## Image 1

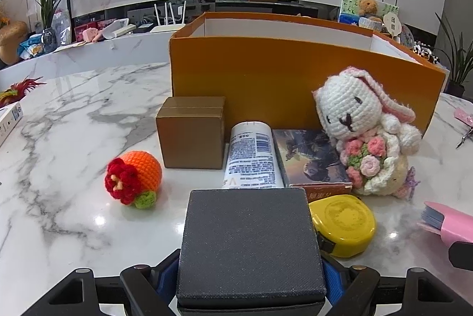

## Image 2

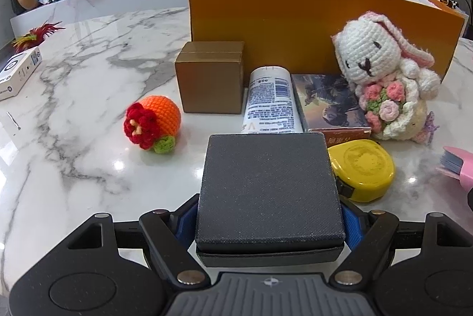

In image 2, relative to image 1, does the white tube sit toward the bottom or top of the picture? top
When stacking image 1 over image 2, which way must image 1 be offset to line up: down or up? up
